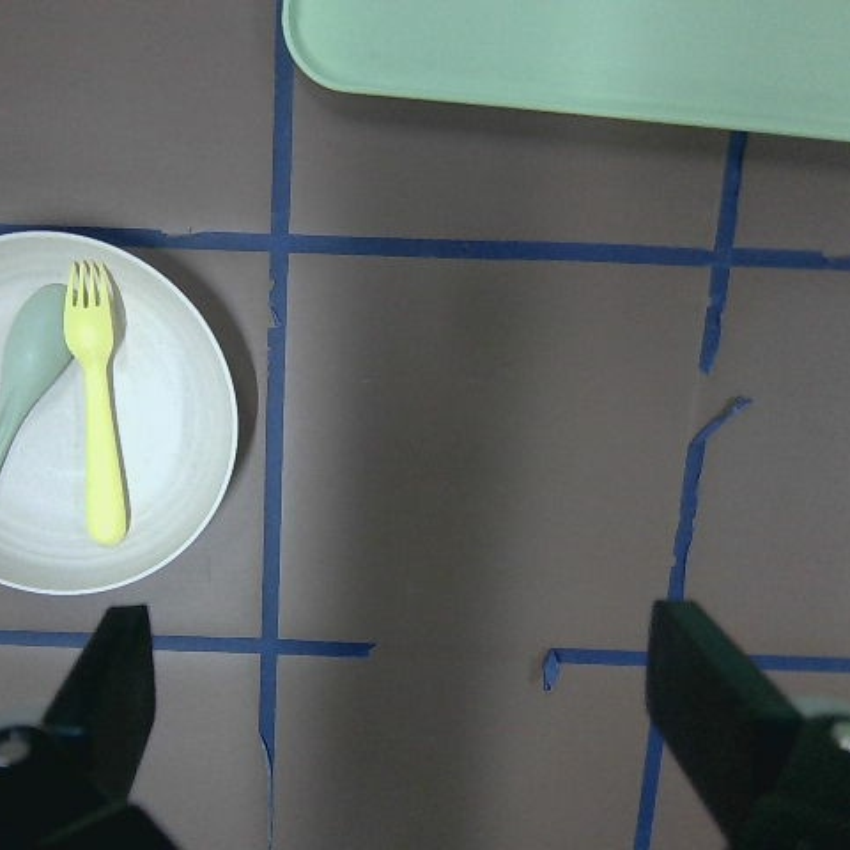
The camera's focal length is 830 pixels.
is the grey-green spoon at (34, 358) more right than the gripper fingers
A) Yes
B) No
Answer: B)
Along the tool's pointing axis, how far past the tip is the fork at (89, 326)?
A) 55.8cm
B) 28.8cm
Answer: B)
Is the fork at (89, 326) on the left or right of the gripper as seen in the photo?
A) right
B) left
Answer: B)
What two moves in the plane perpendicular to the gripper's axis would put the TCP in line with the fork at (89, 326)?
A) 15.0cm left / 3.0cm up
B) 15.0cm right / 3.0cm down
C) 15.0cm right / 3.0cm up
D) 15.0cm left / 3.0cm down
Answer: A)
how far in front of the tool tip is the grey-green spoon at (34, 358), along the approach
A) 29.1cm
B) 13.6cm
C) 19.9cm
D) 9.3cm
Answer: A)
